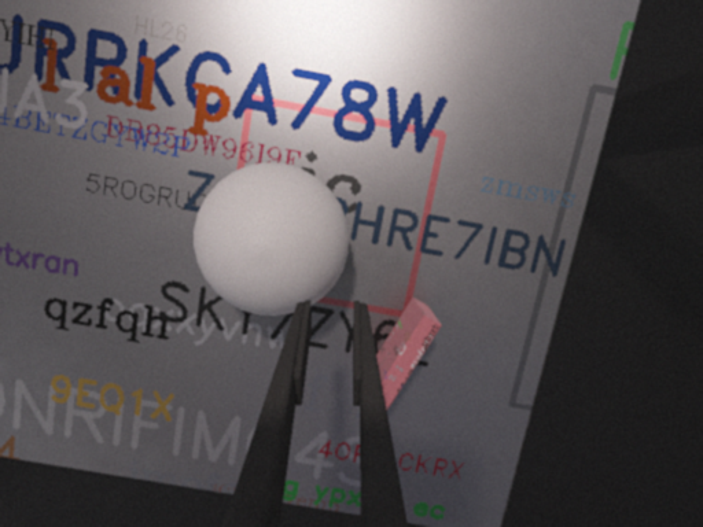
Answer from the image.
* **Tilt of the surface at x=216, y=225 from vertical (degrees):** 55
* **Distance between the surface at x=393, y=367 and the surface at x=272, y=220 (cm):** 8.8
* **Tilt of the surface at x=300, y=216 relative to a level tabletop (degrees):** 36
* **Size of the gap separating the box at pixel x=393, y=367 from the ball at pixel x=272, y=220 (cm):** 4.2
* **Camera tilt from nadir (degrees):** 9
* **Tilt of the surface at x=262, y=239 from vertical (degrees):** 81
